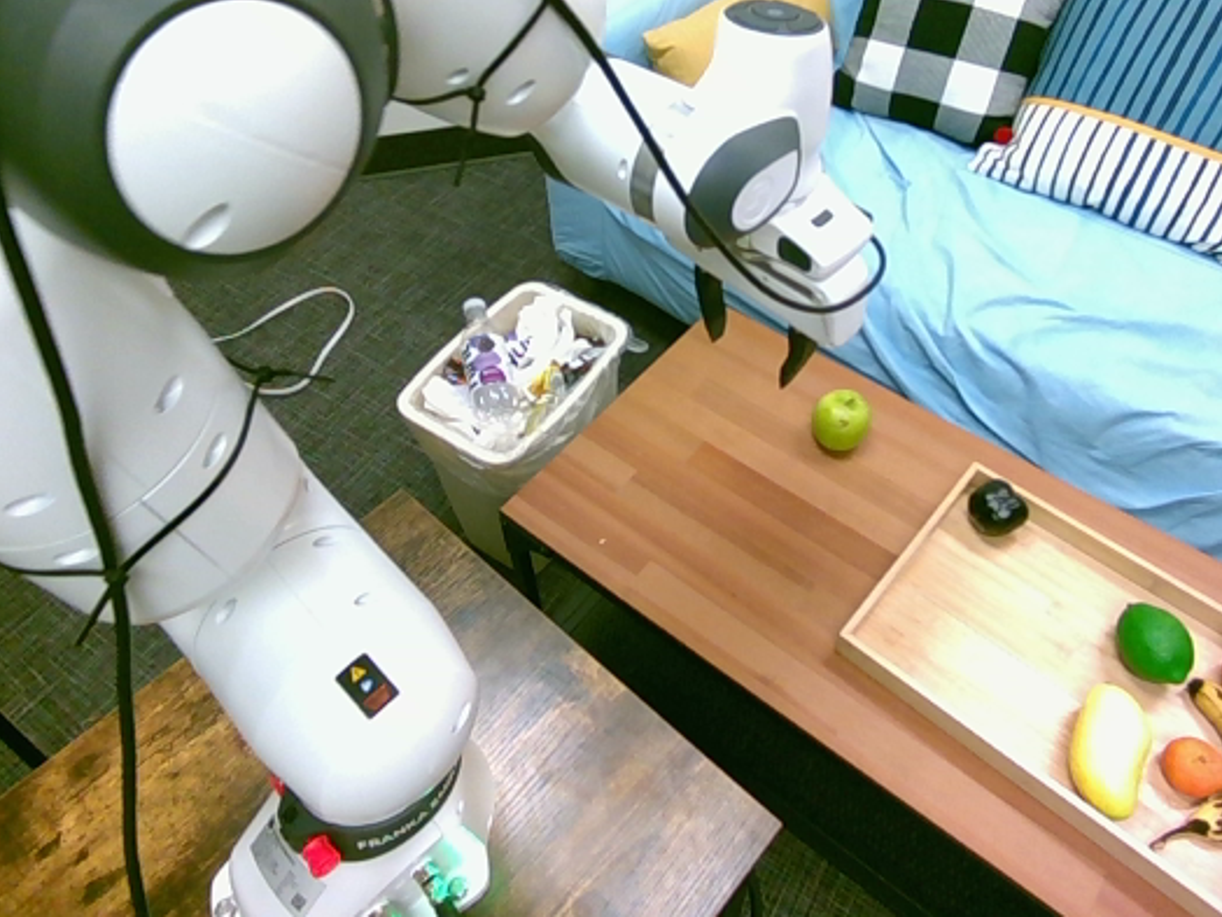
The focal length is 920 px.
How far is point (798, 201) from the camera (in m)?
0.704
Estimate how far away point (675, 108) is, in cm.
60.6
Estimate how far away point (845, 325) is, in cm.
74.4
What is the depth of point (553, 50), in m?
0.407
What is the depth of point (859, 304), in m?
0.744
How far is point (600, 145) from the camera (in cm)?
63.1
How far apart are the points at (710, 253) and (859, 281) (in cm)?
14.6
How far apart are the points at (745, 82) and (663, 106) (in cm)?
5.6
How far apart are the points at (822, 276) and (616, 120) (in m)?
0.203
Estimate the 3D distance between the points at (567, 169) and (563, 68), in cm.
25.1
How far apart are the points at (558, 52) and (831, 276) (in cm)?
35.8
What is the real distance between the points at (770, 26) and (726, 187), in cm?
11.3
